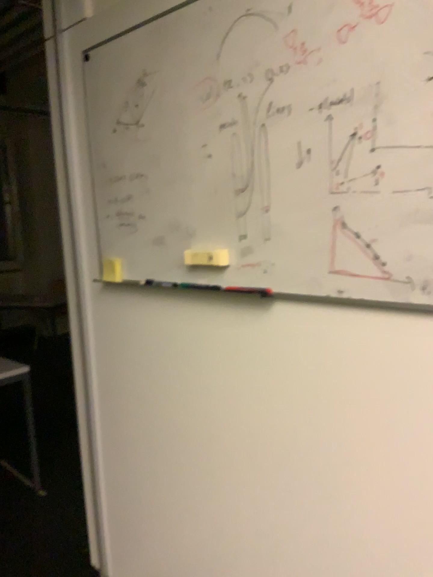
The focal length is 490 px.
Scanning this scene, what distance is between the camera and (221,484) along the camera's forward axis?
1.44 meters

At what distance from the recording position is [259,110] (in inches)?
45.1

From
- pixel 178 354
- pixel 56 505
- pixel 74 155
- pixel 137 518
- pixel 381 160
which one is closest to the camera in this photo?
pixel 381 160

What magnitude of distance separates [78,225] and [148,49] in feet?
2.06

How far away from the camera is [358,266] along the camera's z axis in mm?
1027

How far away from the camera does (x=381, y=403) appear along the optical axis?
3.44ft

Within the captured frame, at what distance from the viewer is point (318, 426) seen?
117 centimetres

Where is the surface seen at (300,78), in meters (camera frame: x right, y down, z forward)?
(0.18, -0.44, 1.06)

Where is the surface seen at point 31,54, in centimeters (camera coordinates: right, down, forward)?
(-94, -117, 248)

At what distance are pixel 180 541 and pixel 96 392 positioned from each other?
0.60 m

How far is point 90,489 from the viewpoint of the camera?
6.34 ft

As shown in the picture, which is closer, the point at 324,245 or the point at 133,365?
the point at 324,245

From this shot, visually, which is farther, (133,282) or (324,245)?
(133,282)

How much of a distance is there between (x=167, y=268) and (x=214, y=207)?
0.27m

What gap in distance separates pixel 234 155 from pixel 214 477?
934 mm

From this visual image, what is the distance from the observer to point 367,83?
3.16 ft

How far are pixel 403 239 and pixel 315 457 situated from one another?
578 mm

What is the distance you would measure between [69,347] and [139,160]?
2.59 feet

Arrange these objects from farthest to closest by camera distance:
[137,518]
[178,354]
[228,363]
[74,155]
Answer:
[137,518], [74,155], [178,354], [228,363]

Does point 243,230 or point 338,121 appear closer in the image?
point 338,121

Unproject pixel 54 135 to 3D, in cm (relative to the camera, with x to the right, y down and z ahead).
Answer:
(-58, -53, 176)

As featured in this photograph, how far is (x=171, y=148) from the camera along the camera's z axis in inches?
53.8

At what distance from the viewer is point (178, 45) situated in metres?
1.30
